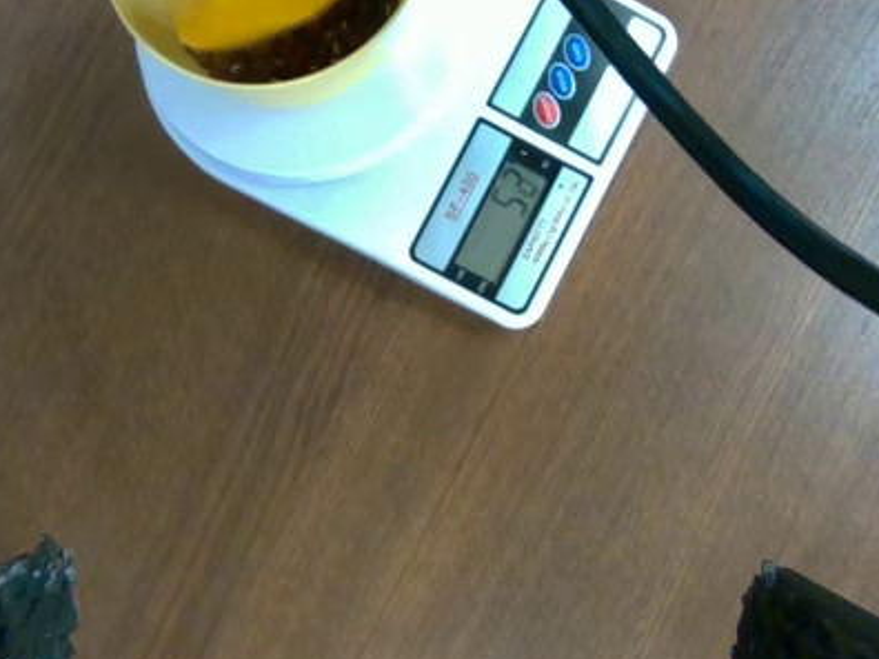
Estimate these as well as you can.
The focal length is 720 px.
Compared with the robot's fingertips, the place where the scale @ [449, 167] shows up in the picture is higher.
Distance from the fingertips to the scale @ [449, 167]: 0.238 meters.
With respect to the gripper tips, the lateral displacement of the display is 0.042 meters to the right.
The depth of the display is 0.307 meters.
